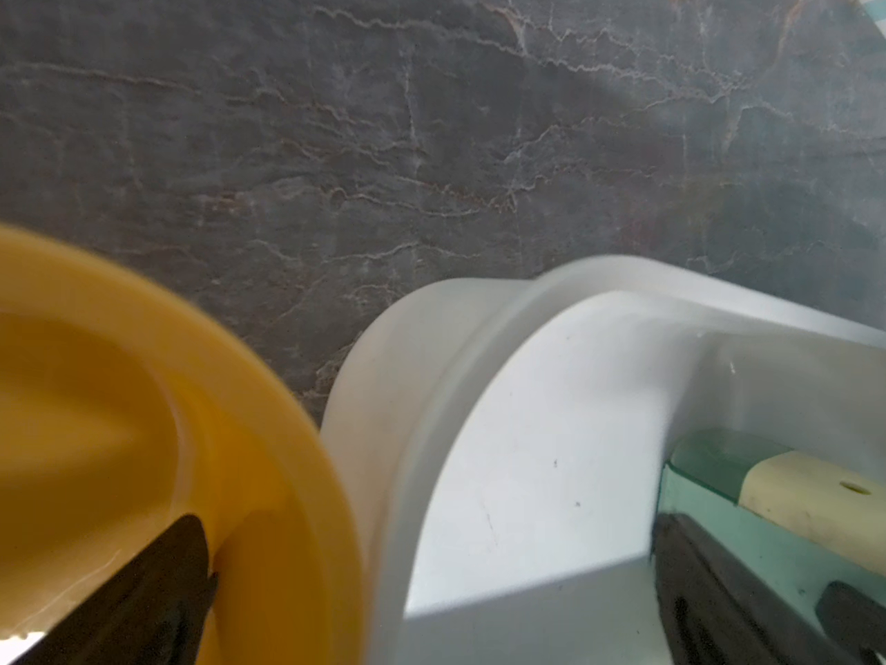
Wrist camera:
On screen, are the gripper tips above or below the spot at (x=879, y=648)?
above
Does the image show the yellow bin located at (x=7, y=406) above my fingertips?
yes
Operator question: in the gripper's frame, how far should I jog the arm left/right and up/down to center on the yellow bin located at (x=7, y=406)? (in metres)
left 0.079 m, up 0.029 m
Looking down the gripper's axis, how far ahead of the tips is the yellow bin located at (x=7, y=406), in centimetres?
0.6 cm
